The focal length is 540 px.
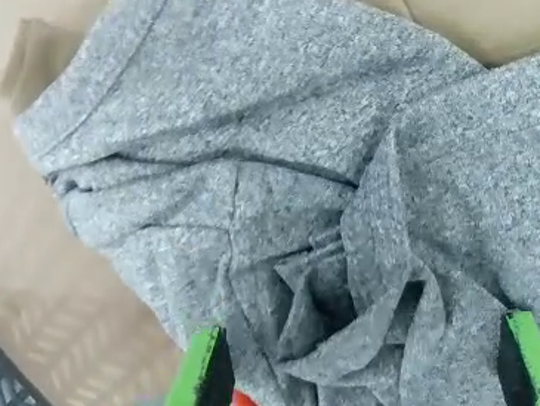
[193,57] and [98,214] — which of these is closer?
[193,57]

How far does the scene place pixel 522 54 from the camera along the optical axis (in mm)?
123

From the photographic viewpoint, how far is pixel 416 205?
0.130 m

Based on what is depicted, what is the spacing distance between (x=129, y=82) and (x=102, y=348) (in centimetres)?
19.2

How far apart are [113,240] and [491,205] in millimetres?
110

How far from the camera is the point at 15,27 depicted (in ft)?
0.807

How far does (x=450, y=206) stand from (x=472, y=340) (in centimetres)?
4.0

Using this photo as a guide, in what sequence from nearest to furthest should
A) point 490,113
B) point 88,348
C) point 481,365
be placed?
1. point 490,113
2. point 481,365
3. point 88,348

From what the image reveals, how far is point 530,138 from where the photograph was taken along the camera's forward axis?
11.8 centimetres

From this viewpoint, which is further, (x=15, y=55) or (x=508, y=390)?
(x=15, y=55)

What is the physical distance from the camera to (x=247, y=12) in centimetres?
12.4

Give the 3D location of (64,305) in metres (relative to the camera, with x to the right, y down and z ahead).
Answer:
(-0.114, 0.057, 0.277)

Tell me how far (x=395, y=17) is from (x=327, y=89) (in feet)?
0.080

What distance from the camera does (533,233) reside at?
12.6 cm

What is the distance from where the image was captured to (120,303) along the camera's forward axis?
0.891 feet

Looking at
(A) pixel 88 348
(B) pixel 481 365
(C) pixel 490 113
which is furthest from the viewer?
(A) pixel 88 348

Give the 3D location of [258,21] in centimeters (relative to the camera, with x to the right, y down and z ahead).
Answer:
(-0.4, -4.3, 12.4)

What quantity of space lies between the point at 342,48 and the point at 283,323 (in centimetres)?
7.8

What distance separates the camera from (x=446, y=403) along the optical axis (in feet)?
0.476

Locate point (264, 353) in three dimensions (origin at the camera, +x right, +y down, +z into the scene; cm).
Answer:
(-0.2, 4.5, 15.6)

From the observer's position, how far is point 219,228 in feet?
0.483

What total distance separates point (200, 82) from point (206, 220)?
39 millimetres

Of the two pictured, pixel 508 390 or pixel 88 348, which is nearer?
pixel 508 390
